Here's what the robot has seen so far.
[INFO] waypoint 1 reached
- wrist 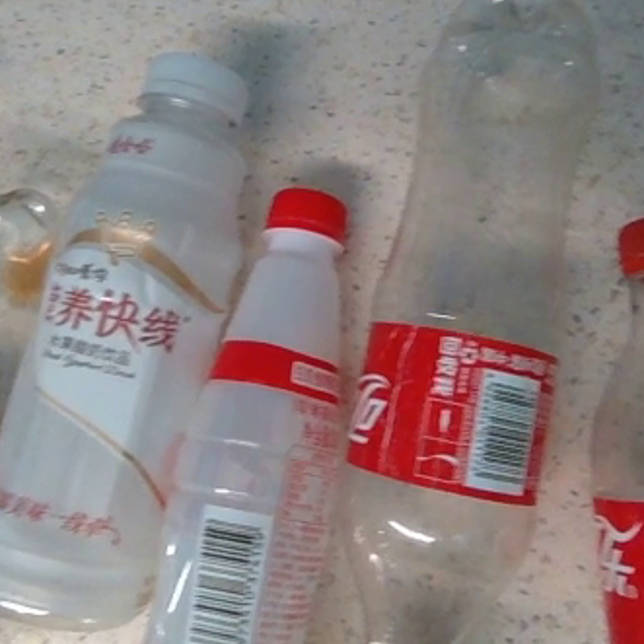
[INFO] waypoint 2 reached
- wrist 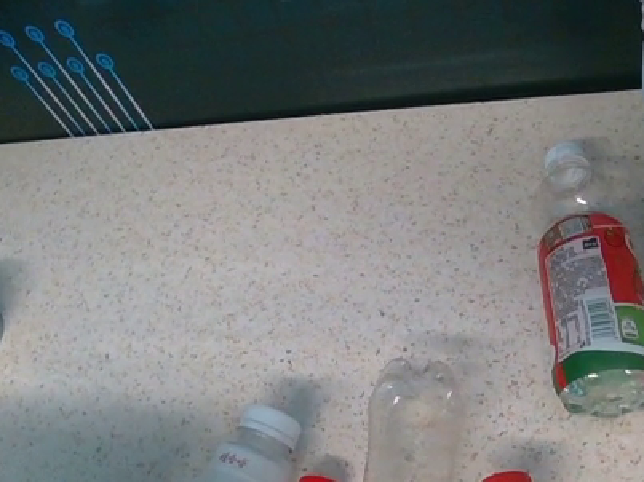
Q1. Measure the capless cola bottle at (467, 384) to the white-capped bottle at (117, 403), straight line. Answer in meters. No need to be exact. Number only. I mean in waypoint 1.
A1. 0.11

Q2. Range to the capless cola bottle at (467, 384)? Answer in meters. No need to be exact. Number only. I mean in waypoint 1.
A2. 0.22

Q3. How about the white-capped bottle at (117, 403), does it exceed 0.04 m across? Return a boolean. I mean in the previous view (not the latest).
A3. True

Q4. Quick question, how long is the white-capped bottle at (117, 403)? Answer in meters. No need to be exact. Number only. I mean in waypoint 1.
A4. 0.20

